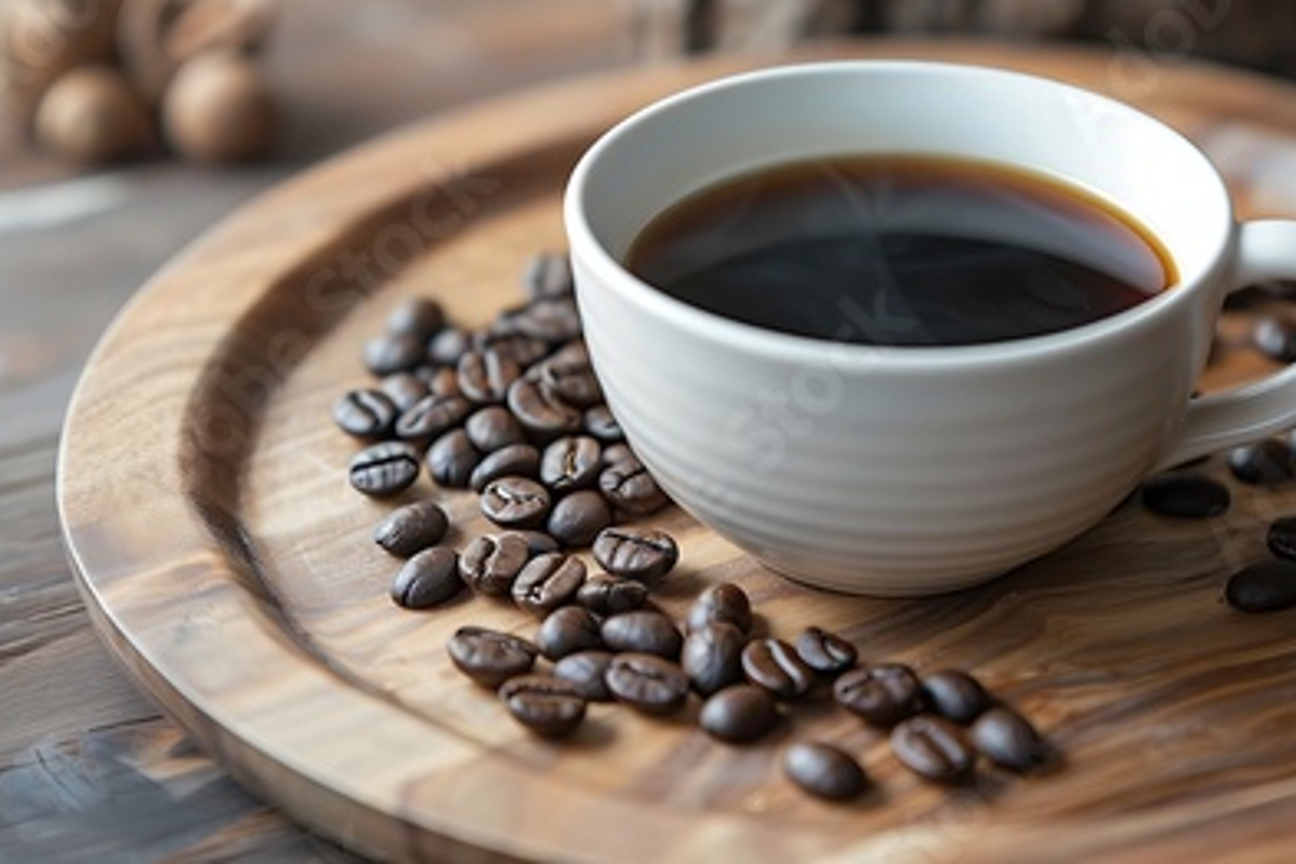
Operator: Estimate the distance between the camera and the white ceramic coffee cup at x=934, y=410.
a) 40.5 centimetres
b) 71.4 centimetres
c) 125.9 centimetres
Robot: a)
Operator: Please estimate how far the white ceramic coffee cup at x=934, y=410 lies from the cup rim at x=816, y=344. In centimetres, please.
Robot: 1.9 centimetres
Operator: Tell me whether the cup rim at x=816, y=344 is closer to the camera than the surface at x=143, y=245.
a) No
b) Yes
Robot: b)
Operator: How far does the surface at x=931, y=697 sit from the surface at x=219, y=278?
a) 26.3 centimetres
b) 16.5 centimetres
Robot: b)
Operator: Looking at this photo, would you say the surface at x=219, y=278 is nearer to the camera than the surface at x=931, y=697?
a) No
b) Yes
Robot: a)
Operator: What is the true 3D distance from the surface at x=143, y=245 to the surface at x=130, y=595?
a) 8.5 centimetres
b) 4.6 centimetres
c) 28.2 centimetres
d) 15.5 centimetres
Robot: d)
